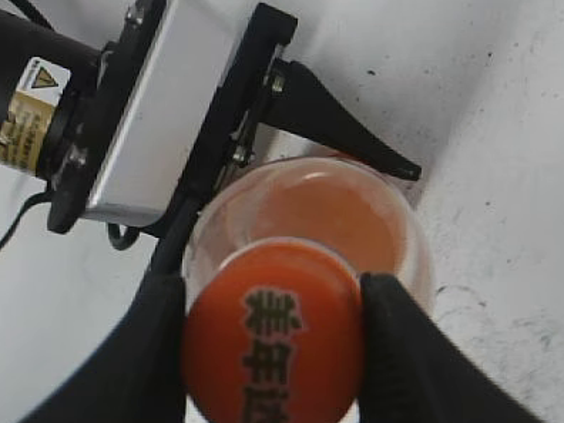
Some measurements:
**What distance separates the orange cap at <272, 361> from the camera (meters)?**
About 0.107 meters

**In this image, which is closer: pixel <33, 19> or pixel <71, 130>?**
Pixel <71, 130>

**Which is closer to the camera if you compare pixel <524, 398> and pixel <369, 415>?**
Pixel <369, 415>

